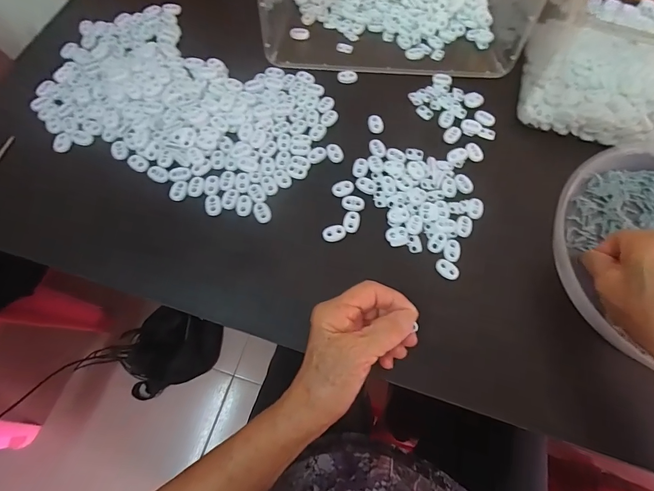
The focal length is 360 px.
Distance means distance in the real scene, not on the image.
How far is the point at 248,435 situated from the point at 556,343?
29.6 centimetres

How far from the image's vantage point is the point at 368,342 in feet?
0.853

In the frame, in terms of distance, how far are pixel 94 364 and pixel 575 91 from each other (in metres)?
1.214

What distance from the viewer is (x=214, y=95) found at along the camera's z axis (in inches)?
15.92

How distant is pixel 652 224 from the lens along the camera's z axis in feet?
1.199

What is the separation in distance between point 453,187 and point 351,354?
0.729ft

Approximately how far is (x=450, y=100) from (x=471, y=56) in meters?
0.079

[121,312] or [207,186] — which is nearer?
[207,186]

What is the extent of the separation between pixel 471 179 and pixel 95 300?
3.375 ft

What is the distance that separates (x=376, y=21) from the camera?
17.92 inches

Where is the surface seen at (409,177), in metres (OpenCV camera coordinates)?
(0.088, -0.073, 0.379)

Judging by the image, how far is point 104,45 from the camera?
1.447ft

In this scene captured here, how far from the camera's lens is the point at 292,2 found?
466 mm

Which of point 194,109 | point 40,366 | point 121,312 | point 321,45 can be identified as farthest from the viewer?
point 121,312

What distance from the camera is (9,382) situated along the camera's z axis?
0.868 m

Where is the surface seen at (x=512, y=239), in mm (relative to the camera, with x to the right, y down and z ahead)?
(189, -7, 361)

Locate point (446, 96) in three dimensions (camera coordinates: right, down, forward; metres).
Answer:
(0.145, -0.181, 0.423)

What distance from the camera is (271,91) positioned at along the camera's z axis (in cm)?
41.5

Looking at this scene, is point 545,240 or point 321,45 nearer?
point 545,240

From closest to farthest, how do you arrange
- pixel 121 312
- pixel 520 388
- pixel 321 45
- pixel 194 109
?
pixel 520 388 → pixel 194 109 → pixel 321 45 → pixel 121 312

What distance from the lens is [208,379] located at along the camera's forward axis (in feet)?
3.434

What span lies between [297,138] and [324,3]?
21.3cm
